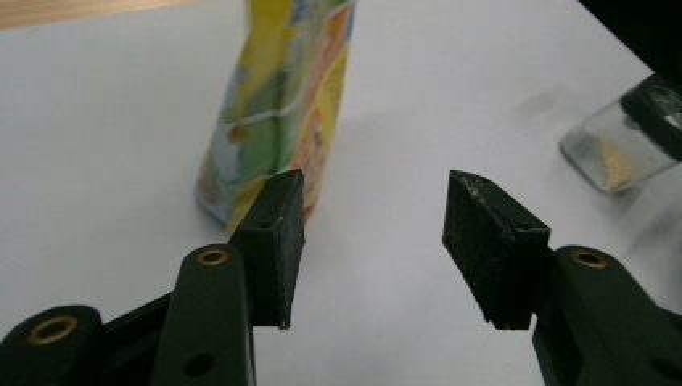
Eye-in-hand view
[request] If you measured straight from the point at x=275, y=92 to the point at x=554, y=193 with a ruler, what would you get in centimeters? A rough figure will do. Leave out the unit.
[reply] 30
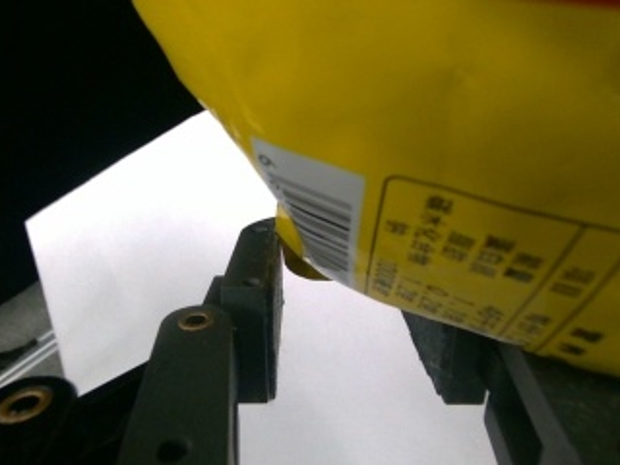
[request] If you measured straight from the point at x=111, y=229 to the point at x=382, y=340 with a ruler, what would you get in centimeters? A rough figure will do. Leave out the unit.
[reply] 25
